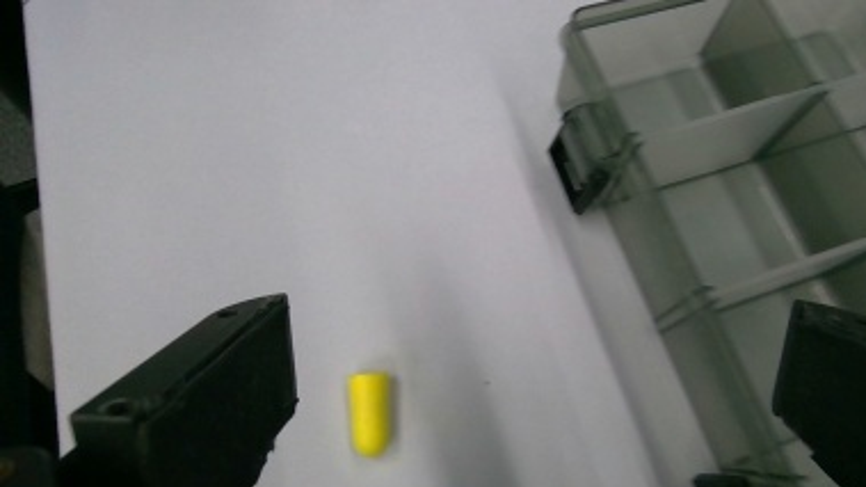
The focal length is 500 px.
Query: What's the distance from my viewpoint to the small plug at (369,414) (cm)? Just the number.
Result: 14.9
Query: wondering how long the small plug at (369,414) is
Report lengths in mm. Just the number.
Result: 24
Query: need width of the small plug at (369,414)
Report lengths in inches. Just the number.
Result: 0.5
